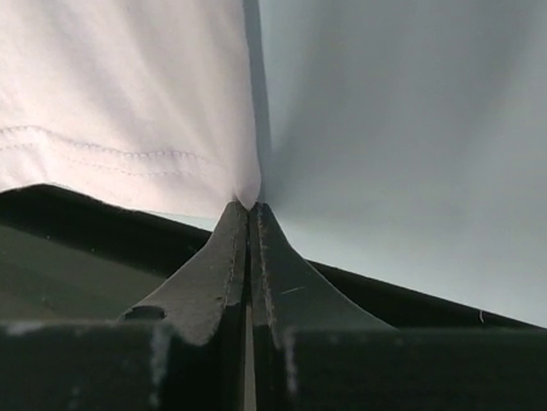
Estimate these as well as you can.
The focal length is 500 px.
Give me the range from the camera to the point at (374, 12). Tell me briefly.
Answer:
The camera sees the point at (374, 12) at a depth of 0.11 m.
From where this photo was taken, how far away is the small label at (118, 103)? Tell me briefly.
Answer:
No small label in view, so I can't say.
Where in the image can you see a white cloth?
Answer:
(68, 47)
